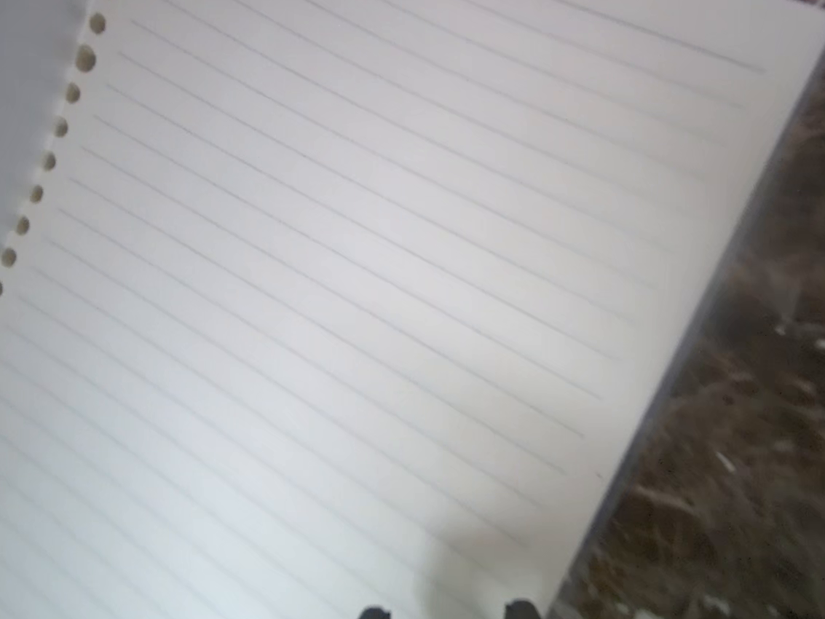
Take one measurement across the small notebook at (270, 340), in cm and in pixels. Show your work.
Actual size ≈ 18.1 cm
Edges: (9, 236), (613, 478)
Size in pixels = √((613 − 9)² + (478 − 236)²) = 651 px
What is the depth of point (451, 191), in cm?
12.0
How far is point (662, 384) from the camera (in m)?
0.113
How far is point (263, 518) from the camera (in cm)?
12.0
